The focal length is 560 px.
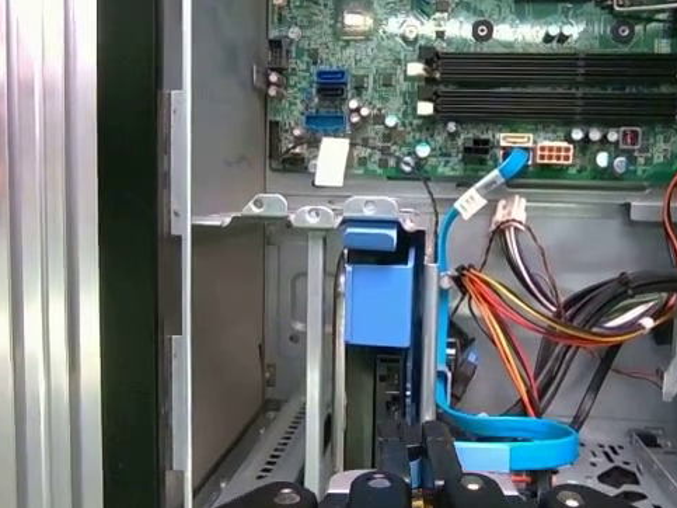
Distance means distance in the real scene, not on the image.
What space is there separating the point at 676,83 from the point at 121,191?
0.903ft

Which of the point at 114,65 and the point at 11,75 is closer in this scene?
the point at 114,65

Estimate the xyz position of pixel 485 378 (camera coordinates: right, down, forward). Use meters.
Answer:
(0.089, 0.075, 0.331)

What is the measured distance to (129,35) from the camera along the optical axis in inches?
6.59

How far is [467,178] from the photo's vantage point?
1.026ft

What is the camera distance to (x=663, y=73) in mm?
278

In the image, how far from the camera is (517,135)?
0.291 m

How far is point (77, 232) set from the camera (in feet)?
1.218

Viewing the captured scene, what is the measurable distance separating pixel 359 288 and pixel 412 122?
15.7 centimetres

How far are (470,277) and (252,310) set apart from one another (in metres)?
0.125

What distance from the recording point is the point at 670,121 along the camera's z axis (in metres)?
0.283

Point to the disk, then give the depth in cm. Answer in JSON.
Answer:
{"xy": [380, 292], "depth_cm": 17.9}

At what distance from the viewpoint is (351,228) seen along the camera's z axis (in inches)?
6.95

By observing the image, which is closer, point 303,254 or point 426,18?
point 426,18

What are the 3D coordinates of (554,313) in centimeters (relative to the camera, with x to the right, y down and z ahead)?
(11.0, 3.0, 27.7)

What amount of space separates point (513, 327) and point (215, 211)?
180 mm

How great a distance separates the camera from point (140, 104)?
169mm

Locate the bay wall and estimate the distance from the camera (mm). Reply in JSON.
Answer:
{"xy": [230, 351], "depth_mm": 284}
